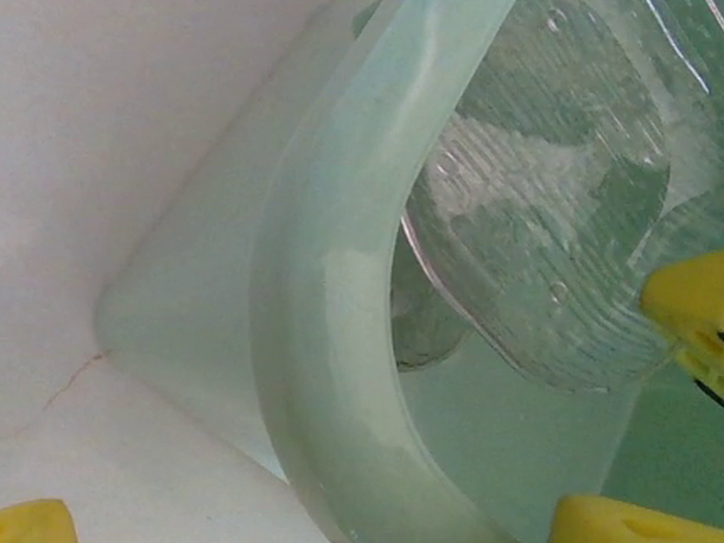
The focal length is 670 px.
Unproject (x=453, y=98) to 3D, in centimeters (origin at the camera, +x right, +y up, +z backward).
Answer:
(1.2, 2.3, -8.9)

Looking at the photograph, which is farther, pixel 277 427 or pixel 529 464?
pixel 529 464

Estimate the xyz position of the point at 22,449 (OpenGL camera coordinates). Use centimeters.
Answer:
(-11.9, -6.3, -22.1)

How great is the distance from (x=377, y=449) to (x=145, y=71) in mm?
226

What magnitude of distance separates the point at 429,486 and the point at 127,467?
19.5cm

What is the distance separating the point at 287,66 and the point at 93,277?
0.396 feet

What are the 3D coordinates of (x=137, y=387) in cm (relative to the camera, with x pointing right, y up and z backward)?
(-8.6, -4.5, -24.8)

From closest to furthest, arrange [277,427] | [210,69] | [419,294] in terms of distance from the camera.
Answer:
[277,427]
[210,69]
[419,294]

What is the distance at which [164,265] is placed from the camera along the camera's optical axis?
0.218m

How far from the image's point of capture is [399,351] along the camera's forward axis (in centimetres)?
32.0

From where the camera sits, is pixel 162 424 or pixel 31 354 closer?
pixel 31 354

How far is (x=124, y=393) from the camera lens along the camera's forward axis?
0.802 feet

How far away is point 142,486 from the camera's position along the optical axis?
246mm

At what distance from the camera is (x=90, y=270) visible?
24.1 cm

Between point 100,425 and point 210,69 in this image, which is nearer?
point 100,425

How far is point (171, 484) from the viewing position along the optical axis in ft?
0.830

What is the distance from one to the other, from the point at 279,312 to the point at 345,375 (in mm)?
11

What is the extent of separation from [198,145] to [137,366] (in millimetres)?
95

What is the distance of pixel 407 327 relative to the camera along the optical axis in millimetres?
323

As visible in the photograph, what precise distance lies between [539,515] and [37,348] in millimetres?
282

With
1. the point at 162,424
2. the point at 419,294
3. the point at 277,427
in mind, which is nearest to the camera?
the point at 277,427

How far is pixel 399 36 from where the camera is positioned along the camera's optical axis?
9.0cm

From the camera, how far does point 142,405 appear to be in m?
0.248
